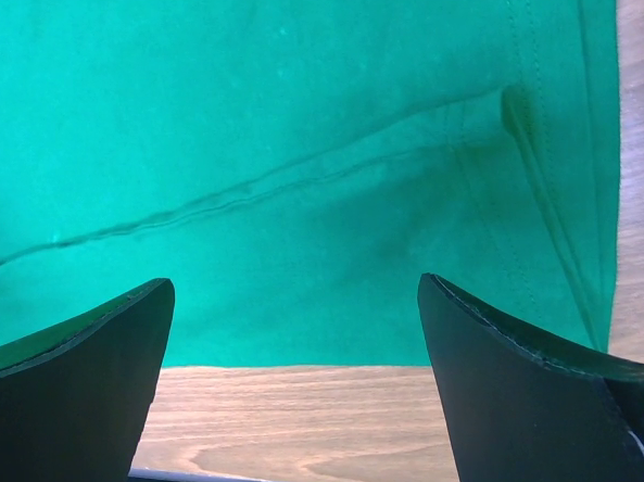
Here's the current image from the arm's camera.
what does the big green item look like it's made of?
woven fabric
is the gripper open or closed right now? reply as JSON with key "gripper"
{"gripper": "open"}
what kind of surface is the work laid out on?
light wood-grain surface
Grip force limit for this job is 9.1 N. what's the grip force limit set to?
The grip force limit is 9.1 N.
What's the z-distance of the green cloth at column 287, row 151 from the camera? Don't use digits.
Twenty centimetres
